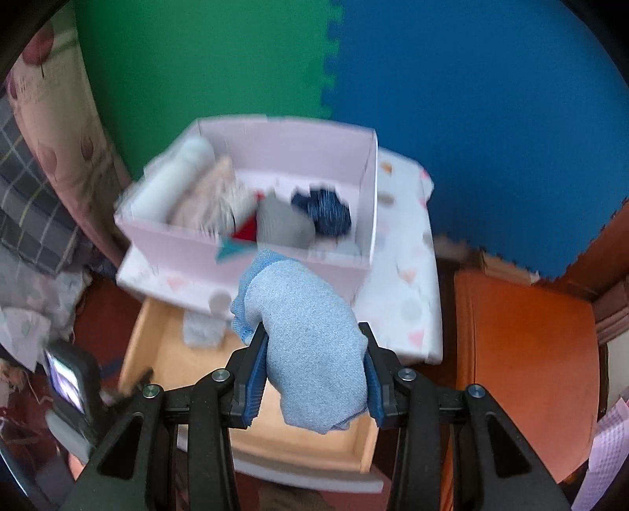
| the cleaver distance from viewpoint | Cleaver not visible. |
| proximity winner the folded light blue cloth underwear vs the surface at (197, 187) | The folded light blue cloth underwear. |
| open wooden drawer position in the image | (303, 444) |
